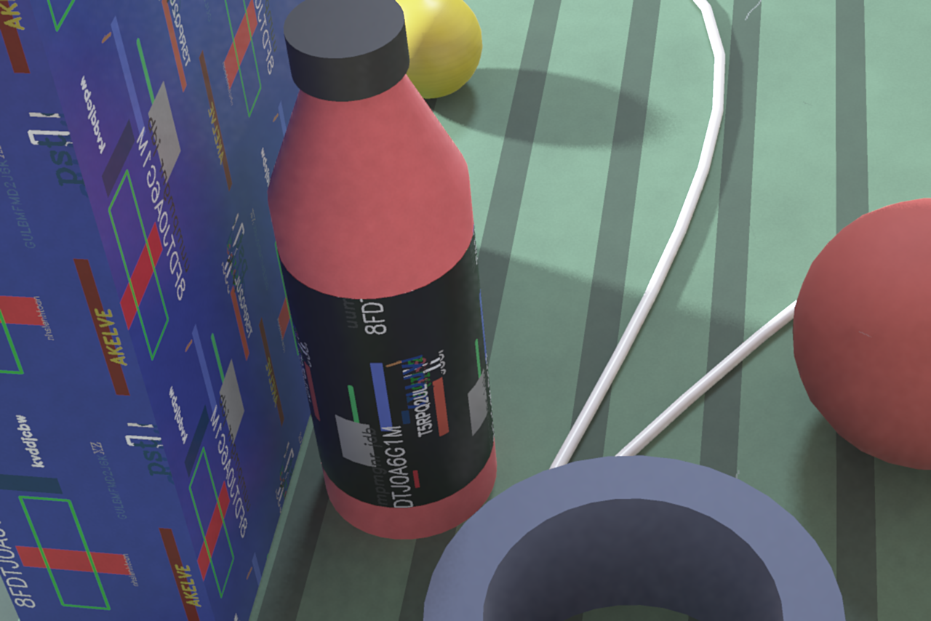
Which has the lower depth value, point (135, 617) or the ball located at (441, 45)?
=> point (135, 617)
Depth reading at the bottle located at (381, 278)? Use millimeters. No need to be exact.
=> ~442 millimeters
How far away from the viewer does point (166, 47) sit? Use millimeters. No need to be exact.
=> ~403 millimeters
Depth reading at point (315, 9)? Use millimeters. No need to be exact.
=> ~424 millimeters
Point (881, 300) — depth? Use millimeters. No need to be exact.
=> ~478 millimeters
